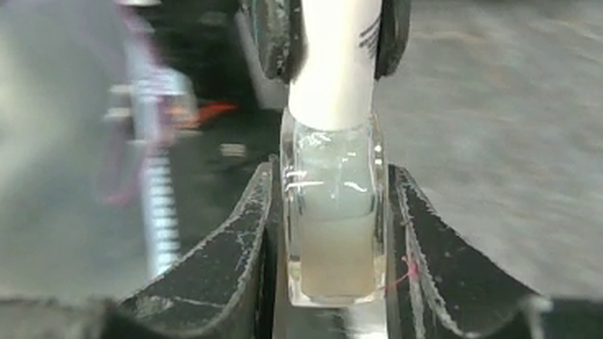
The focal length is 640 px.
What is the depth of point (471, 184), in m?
0.51
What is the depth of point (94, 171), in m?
0.59
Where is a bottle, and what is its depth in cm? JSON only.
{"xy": [333, 166], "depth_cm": 12.1}
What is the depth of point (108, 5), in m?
0.72
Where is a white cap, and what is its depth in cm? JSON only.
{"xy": [330, 92], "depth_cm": 11.9}
